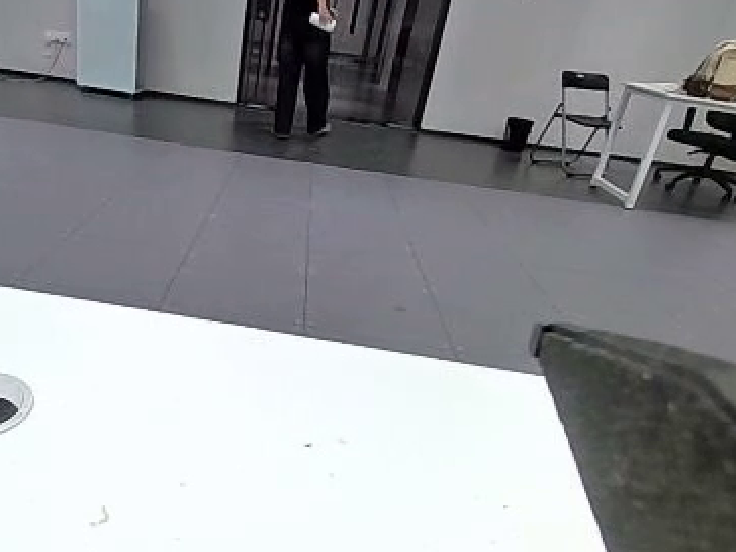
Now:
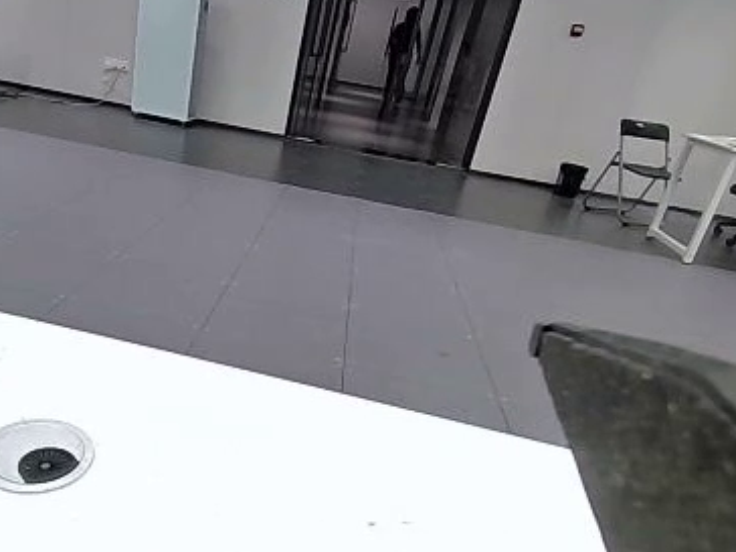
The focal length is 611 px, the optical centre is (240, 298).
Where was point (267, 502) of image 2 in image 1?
[209, 433]
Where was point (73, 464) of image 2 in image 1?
[12, 410]
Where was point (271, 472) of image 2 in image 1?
[213, 406]
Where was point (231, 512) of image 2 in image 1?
[173, 444]
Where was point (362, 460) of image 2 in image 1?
[302, 390]
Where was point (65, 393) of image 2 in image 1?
[4, 347]
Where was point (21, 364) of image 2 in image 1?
out of view
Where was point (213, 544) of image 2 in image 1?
[154, 473]
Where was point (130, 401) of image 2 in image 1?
[71, 351]
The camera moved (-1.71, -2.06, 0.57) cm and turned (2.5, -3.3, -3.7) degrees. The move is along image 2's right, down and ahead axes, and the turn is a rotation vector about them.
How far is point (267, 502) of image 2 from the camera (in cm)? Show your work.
In image 1: (209, 433)
Lens distortion: small
With the camera's turn undone = (209, 433) rotated by (-2.5, 3.3, 3.7) degrees = (234, 460)
Disparity in y = 460 - 502 = -42 px
Pixels from centre = 460 - 298 = 162 px
Depth = (focal length * move down - pixels from centre * move ahead) / disparity = (611 * (-2.06) - 162 * 0.57) / (-42) = (-1258.66 - 92.34) / (-42) = -1351 / (-42) = 32.2 cm
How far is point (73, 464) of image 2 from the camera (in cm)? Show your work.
In image 1: (12, 410)
Lens distortion: small
With the camera's turn undone = (12, 410) rotated by (-2.5, 3.3, 3.7) degrees = (42, 422)
Disparity in y = 422 - 464 = -42 px
Pixels from centre = 422 - 298 = 124 px
Depth = (focal length * move down - pixels from centre * move ahead) / disparity = (611 * (-2.06) - 124 * 0.57) / (-42) = (-1258.66 - 70.68) / (-42) = -1329.34 / (-42) = 31.7 cm
